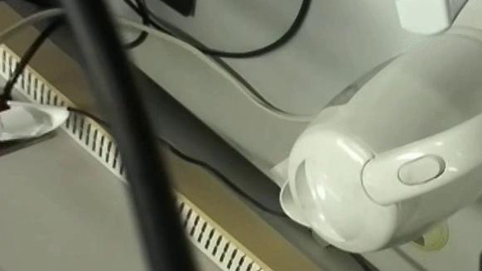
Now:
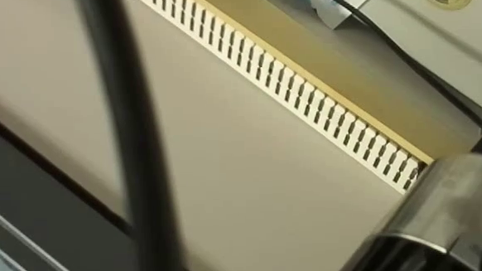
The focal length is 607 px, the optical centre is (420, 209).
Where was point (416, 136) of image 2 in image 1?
out of view
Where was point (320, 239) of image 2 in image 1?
out of view
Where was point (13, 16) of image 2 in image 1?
[56, 230]
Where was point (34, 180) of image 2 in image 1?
out of view
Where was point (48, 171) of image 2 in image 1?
out of view
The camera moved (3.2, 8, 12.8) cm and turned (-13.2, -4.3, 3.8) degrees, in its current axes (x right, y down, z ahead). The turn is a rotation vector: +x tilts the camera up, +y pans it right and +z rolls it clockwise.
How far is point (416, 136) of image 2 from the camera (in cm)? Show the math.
Same point in image 1: out of view, so can't triangulate
Depth ≈ 57.7 cm
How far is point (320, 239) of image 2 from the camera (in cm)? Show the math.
Same point in image 1: out of view, so can't triangulate
Depth ≈ 56.8 cm
